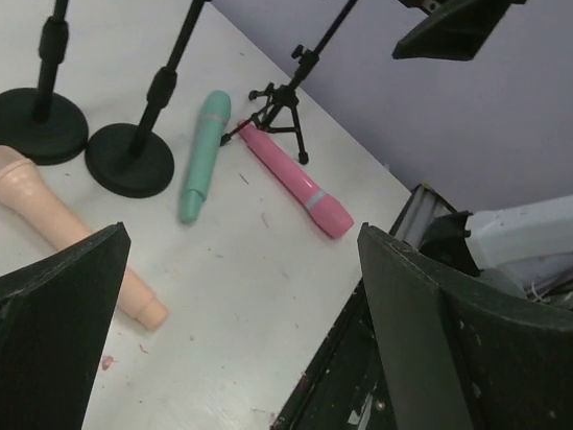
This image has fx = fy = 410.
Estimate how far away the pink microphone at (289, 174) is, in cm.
61.8
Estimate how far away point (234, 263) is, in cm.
50.1
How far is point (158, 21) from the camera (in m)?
0.733
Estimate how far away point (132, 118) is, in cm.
56.0
